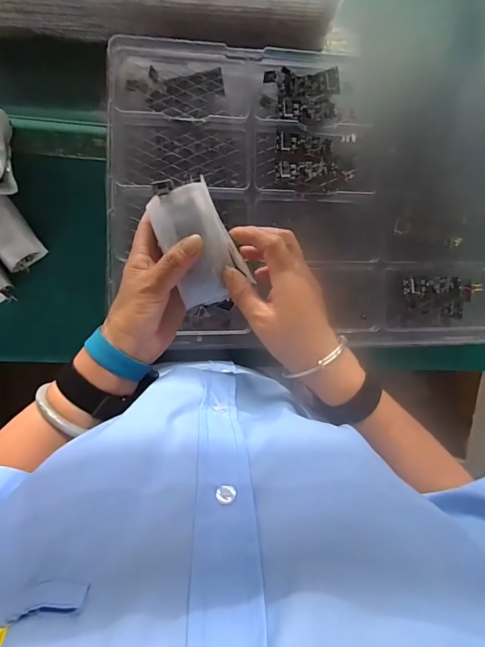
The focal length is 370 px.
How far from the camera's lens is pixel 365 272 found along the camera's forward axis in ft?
1.681

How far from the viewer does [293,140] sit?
49.1 cm

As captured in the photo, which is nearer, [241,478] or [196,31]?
[241,478]

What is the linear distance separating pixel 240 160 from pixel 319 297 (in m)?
0.281

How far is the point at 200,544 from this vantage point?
18.5 centimetres

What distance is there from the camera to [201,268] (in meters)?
0.314

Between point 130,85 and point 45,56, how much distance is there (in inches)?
11.17

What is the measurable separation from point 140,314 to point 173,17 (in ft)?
1.602

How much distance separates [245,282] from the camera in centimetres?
30.8

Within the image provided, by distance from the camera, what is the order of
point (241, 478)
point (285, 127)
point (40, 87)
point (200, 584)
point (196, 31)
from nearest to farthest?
point (200, 584) → point (241, 478) → point (285, 127) → point (196, 31) → point (40, 87)

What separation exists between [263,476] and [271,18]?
614 millimetres

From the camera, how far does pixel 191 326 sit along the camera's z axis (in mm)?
497

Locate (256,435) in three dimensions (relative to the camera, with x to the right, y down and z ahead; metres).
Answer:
(0.010, 0.078, 0.260)

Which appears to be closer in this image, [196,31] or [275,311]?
[275,311]

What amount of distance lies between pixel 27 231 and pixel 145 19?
1.154 ft

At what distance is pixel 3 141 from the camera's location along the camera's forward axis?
1.607ft

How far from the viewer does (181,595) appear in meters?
0.165

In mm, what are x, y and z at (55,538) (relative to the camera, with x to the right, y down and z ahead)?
(-94, 108, 193)

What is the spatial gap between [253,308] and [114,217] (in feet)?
0.890

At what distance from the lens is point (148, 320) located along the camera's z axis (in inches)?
12.28

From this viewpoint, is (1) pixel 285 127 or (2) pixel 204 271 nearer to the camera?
(2) pixel 204 271

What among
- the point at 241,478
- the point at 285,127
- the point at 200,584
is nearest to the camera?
the point at 200,584

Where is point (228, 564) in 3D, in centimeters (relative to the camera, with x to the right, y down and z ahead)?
(-0.6, 11.2, 17.6)
